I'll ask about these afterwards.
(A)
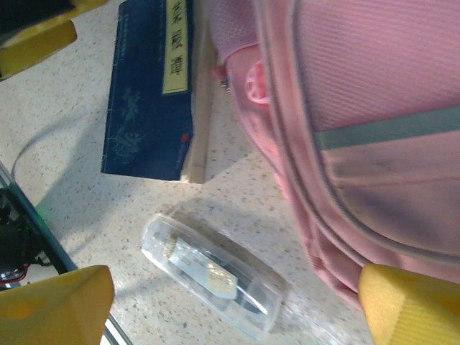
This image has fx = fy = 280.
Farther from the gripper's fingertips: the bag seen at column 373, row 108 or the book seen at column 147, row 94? the book
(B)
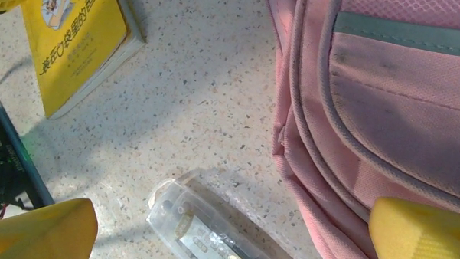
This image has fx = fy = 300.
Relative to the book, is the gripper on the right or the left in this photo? right
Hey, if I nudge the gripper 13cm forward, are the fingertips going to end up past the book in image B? no
